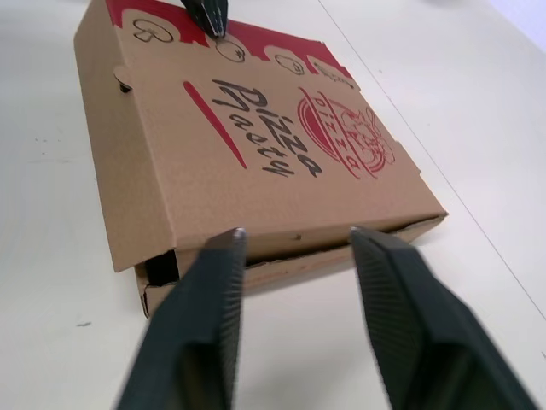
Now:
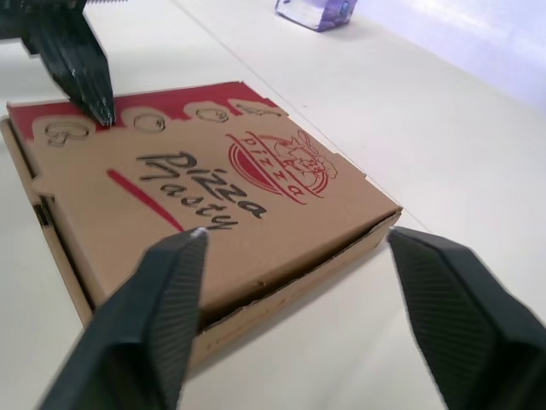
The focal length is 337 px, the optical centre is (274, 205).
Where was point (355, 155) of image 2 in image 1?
[423, 130]
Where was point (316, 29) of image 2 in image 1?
out of view
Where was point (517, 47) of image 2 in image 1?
out of view
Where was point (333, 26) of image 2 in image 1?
out of view
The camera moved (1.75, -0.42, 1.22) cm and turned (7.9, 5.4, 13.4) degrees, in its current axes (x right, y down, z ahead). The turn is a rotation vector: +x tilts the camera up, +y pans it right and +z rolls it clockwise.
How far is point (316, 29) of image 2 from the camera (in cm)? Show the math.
Same point in image 1: out of view, so can't triangulate
Depth ≈ 53.1 cm
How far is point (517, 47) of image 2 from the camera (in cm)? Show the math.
Same point in image 1: out of view, so can't triangulate
Depth ≈ 61.5 cm
